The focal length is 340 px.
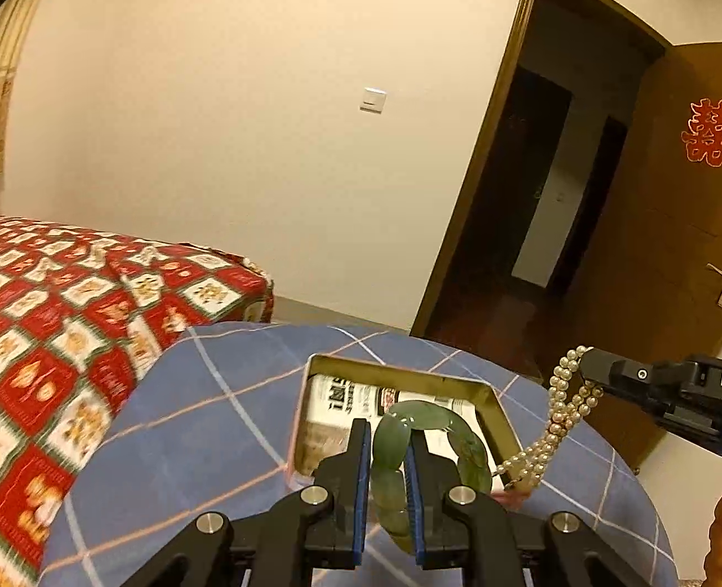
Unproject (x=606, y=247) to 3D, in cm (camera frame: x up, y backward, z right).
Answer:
(27.5, -136.6, 120.4)

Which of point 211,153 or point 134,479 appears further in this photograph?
point 211,153

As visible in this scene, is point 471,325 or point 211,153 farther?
point 471,325

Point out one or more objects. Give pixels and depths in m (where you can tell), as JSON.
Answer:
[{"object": "green bracelet", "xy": [441, 422]}, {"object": "pearl strand", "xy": [565, 402]}, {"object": "table", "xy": [186, 402], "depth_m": 0.269}]

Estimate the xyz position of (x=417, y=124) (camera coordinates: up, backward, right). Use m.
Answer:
(0.684, -1.233, 0.210)

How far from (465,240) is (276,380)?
289.6 cm

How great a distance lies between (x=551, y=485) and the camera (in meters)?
0.269

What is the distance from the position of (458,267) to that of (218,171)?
2259 millimetres

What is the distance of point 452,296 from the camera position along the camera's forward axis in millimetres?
2457

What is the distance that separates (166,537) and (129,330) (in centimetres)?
25.5

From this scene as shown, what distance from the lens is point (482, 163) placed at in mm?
1266

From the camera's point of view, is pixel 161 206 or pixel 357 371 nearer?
pixel 357 371

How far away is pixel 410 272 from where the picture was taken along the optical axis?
148.3 centimetres

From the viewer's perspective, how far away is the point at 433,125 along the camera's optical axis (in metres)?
1.228

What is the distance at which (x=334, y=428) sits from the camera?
0.973 ft

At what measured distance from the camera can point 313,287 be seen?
1.538m

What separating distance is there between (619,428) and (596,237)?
98.9 cm

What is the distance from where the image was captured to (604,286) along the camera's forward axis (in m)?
1.325
